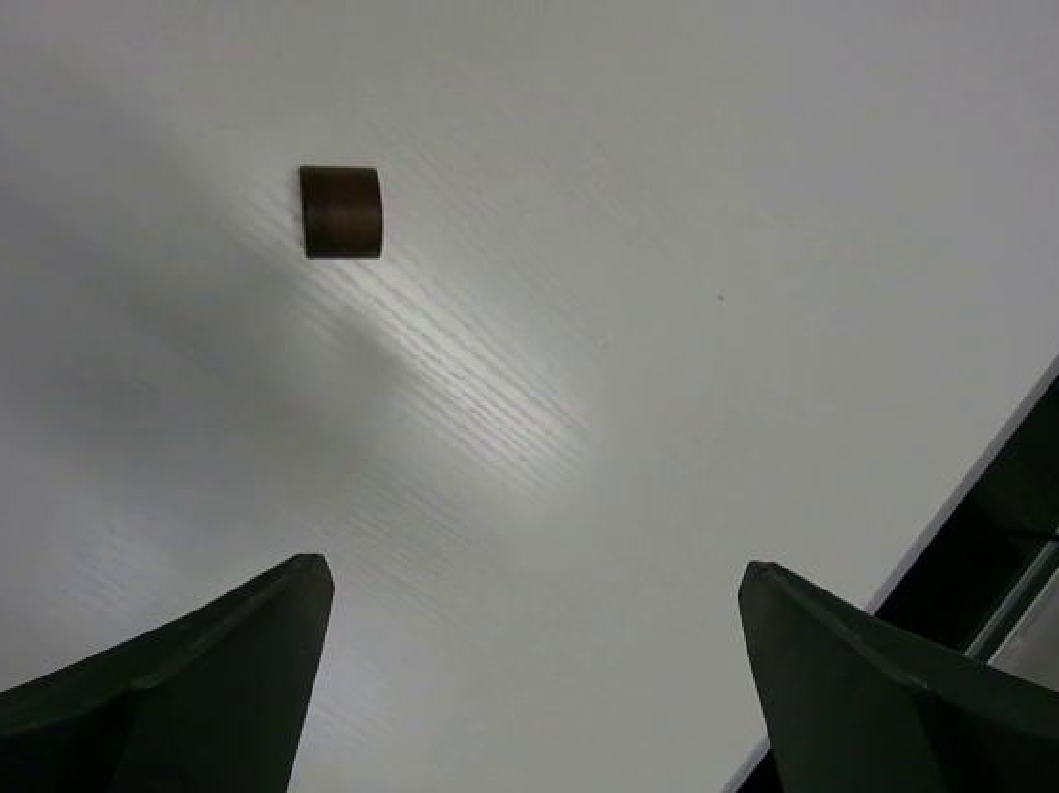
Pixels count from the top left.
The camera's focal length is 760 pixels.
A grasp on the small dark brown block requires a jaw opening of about 29 millimeters.
